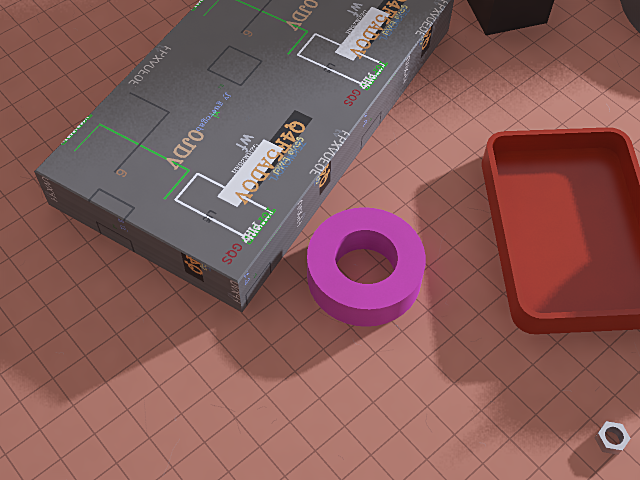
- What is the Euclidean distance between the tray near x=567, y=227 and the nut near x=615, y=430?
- Approx. 11.4 cm
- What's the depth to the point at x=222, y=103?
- Approx. 47.5 cm
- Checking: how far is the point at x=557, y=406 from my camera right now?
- Approx. 41.9 cm
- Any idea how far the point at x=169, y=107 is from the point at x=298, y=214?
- Approx. 9.5 cm
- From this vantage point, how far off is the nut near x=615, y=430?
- Approx. 40.9 cm
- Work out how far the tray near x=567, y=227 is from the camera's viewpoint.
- Approx. 47.0 cm
